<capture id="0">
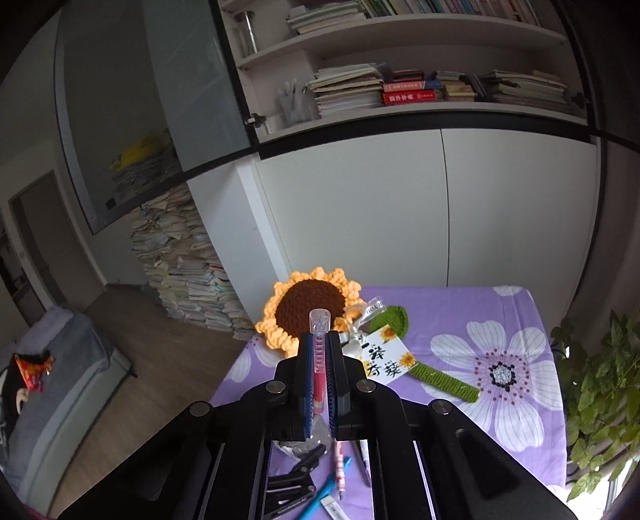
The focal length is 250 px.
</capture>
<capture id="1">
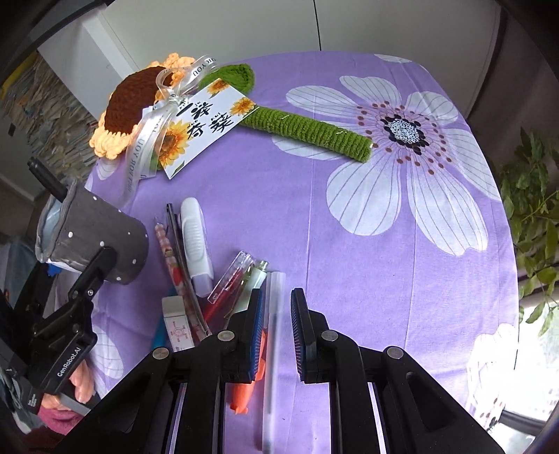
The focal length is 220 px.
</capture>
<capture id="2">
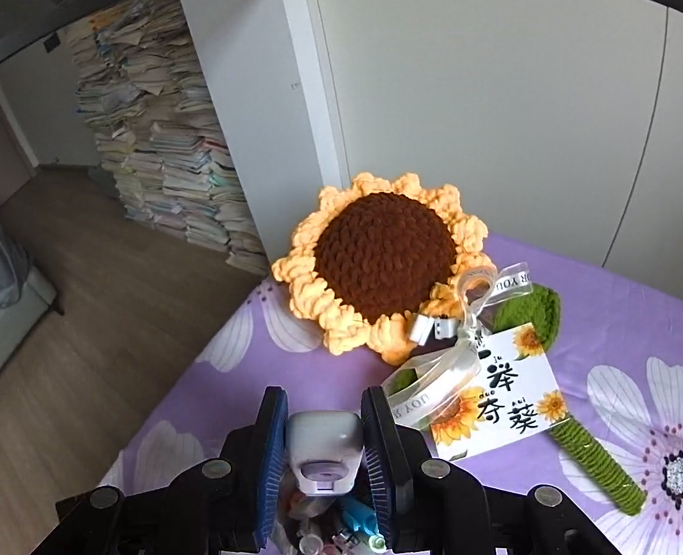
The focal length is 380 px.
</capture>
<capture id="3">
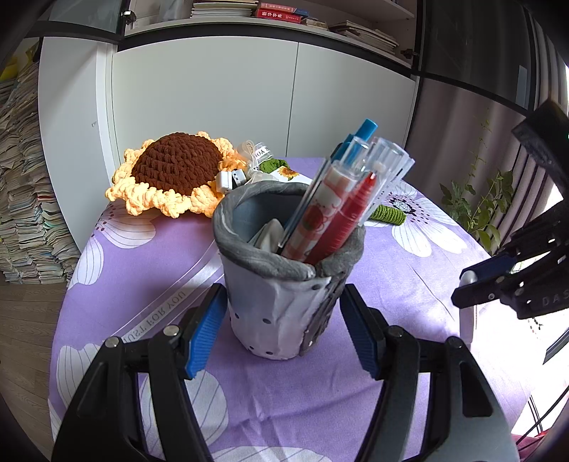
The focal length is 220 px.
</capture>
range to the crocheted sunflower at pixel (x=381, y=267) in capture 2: 32 cm.
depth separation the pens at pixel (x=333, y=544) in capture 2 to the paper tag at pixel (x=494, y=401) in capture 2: 14 cm.
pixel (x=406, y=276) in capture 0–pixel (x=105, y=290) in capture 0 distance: 384 cm.
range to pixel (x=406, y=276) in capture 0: 74 cm.
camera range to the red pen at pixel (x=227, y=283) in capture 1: 15 cm.
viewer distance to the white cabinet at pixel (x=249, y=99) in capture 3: 52 cm.
